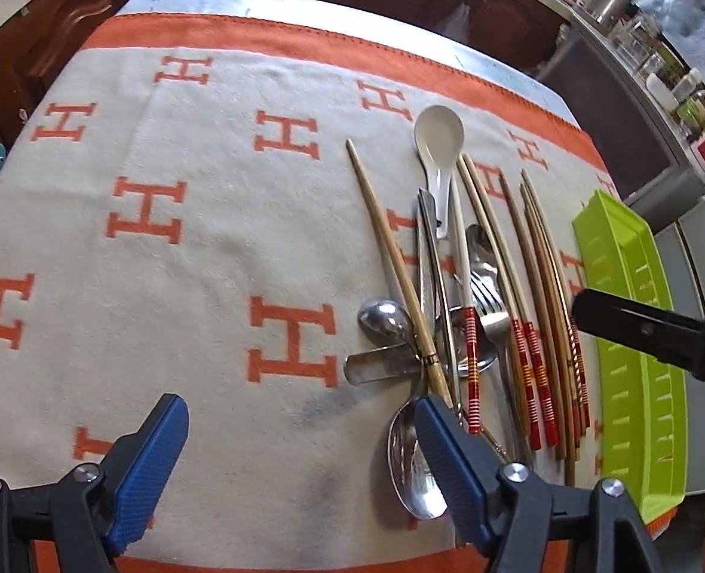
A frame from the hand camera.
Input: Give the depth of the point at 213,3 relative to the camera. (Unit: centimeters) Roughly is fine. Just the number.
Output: 31
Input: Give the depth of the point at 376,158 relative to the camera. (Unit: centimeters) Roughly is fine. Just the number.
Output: 26
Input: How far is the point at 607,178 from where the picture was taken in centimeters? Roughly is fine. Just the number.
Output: 42
